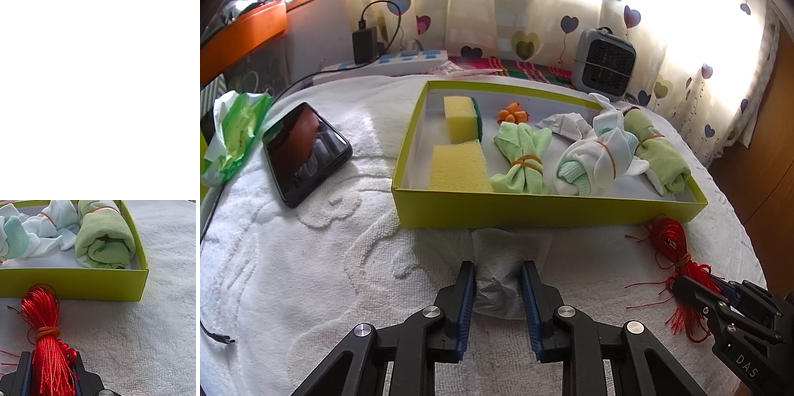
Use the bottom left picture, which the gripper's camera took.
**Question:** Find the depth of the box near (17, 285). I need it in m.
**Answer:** 0.144

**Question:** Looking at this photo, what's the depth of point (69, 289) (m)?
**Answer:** 0.148

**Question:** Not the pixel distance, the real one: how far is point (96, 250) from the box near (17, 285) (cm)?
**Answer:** 7.1

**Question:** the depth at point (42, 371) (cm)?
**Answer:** 8.9

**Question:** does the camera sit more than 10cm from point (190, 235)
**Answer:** yes

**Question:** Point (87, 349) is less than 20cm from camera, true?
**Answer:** yes

